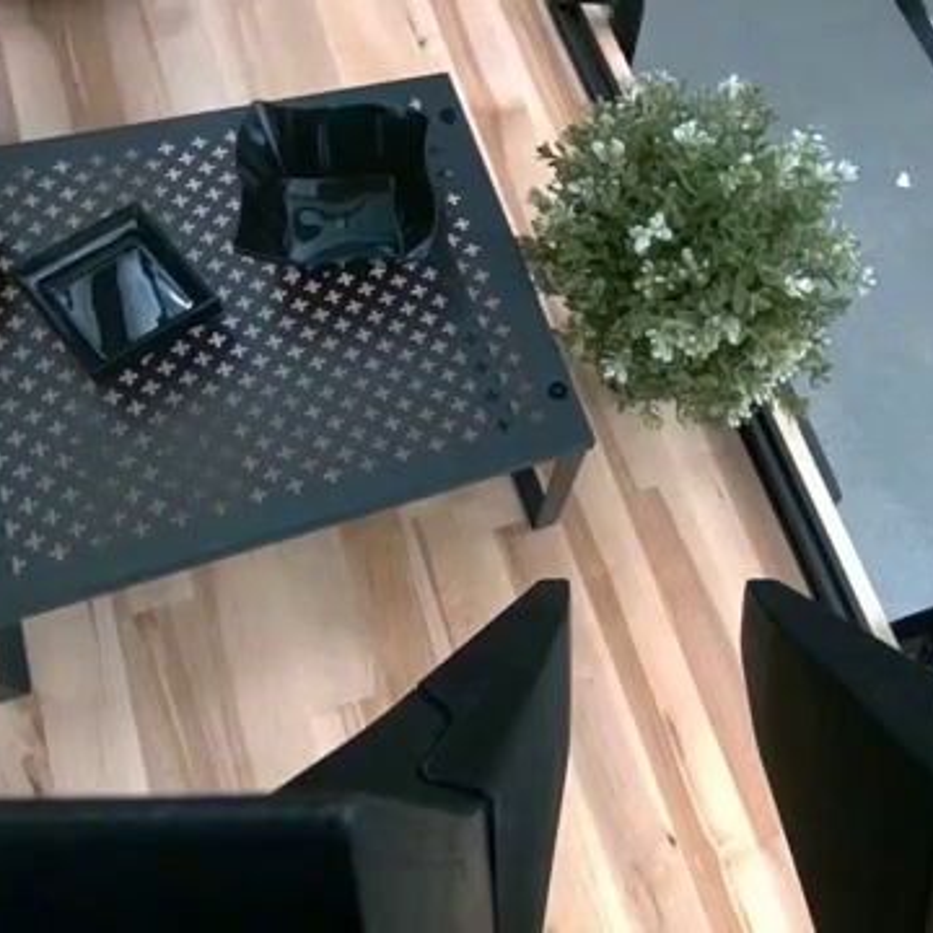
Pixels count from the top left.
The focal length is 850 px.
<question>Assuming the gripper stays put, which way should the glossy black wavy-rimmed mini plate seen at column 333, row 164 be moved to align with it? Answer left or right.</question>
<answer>right</answer>
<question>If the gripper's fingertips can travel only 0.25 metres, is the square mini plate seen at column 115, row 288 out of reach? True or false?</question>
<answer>true</answer>
